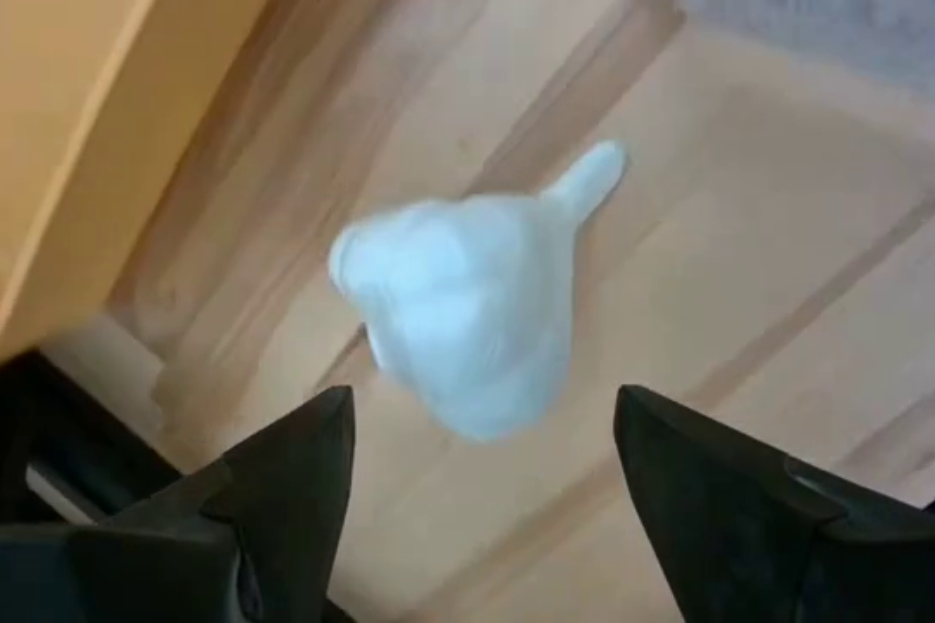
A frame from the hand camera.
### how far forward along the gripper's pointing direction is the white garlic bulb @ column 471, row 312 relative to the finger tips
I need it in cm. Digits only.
0.5

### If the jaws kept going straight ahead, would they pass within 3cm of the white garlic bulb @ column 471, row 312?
yes

